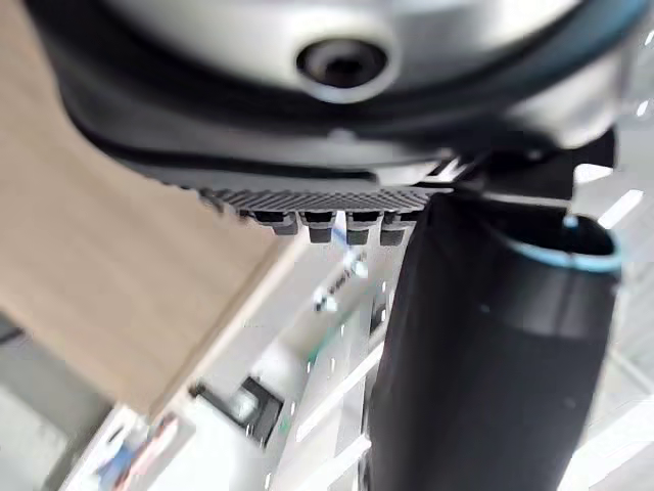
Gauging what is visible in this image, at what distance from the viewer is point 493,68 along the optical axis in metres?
0.039

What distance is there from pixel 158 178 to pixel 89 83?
0.058ft

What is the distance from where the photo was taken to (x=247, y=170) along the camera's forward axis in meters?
0.057

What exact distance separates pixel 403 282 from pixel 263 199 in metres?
0.039

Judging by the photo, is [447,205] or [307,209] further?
[307,209]

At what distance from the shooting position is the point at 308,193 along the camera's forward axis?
6.6 centimetres

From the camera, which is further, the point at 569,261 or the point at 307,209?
the point at 307,209

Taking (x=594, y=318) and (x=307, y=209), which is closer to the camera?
(x=594, y=318)

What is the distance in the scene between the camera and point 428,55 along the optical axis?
1.54 inches

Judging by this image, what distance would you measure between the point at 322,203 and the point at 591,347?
0.057 m

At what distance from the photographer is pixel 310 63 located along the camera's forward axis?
4.1 centimetres

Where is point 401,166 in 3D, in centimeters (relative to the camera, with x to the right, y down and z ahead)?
(1.0, -1.7, 5.2)

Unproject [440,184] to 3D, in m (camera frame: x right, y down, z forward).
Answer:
(0.019, -0.015, 0.059)

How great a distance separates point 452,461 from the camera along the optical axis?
0.056 m

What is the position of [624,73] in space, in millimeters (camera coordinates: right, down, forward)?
(37, -25, 38)

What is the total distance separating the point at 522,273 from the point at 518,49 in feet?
0.095

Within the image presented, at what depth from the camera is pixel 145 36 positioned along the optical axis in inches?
1.55

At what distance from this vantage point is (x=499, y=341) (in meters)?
0.048

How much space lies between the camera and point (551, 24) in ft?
0.113

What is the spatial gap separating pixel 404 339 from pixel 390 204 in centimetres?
3.2
